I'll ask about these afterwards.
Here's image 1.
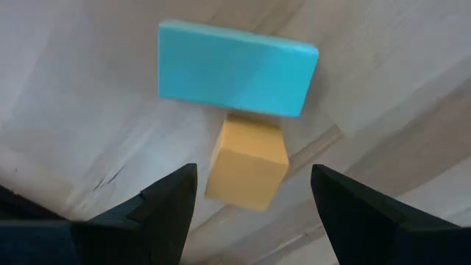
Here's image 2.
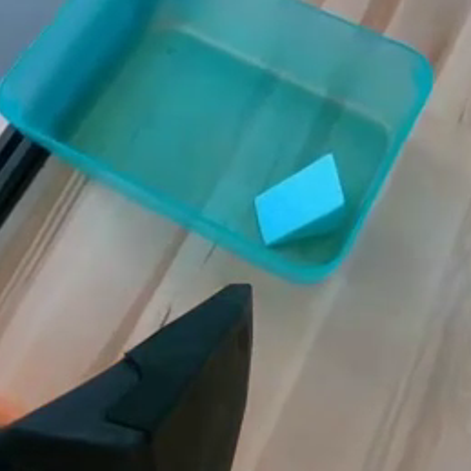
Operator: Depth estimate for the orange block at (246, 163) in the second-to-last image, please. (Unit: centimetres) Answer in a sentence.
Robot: The camera is 9.7 cm from the orange block at (246, 163) in the second-to-last image.
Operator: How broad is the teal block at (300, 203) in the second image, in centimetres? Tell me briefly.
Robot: Something like 3.3 cm.
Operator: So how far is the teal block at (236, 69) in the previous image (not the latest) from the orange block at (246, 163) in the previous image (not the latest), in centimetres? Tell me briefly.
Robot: Somewhere around 3.7 cm.
